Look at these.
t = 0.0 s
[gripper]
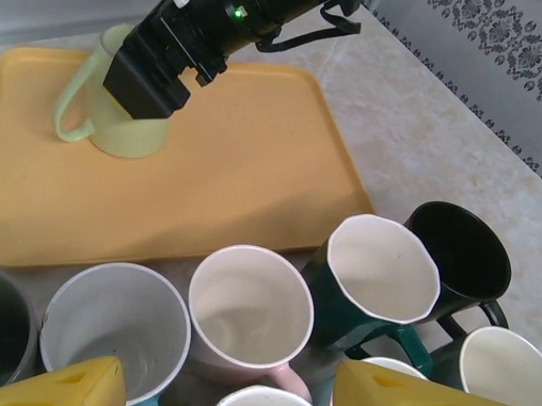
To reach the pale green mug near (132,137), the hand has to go left.
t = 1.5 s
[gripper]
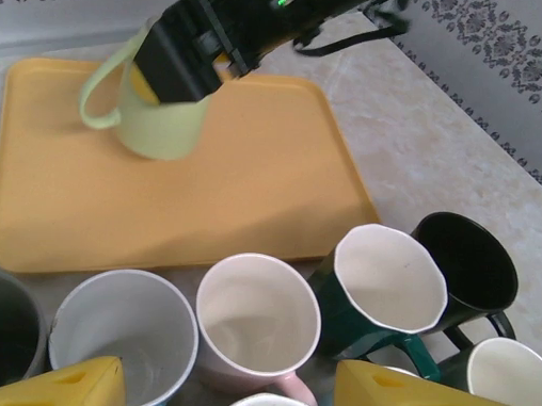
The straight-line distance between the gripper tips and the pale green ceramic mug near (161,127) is 305 millimetres.
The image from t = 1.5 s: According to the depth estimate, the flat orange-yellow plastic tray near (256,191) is 447 millimetres from the camera.
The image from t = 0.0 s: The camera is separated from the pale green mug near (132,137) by 397 millimetres.
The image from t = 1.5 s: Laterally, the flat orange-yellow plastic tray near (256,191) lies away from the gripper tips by 28 millimetres right.
